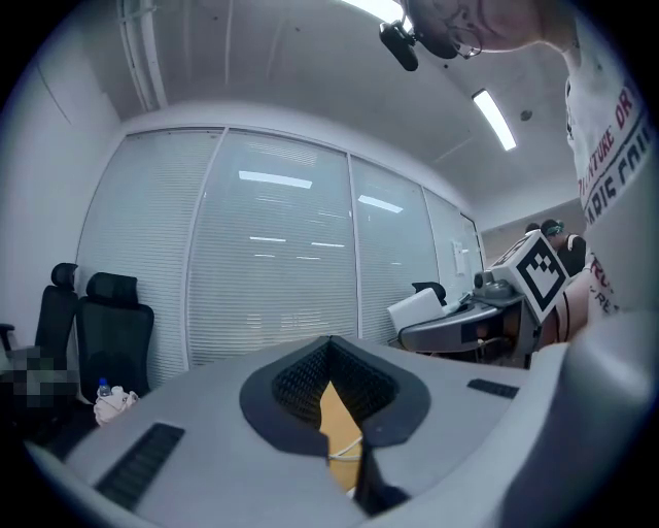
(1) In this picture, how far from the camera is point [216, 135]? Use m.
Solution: 0.861 m.
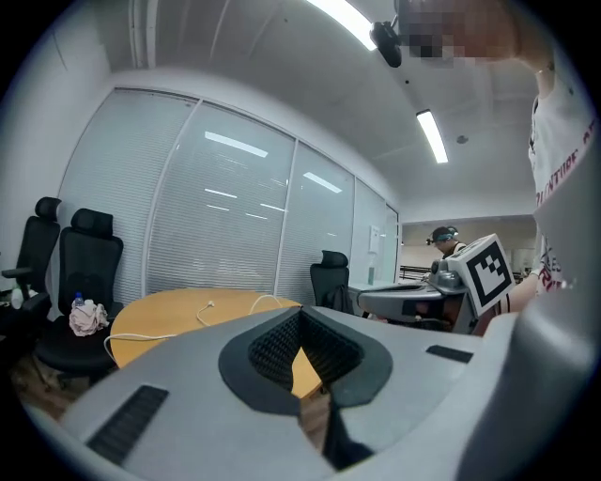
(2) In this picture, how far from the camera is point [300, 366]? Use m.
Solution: 0.343 m.
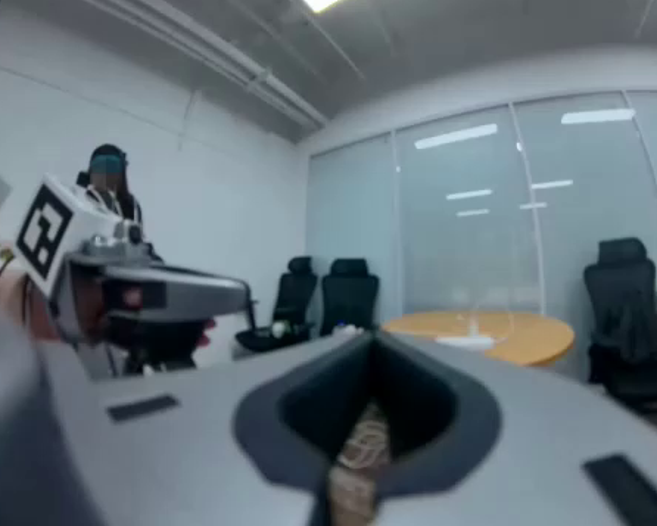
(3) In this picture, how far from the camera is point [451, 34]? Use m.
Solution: 1.326 m.
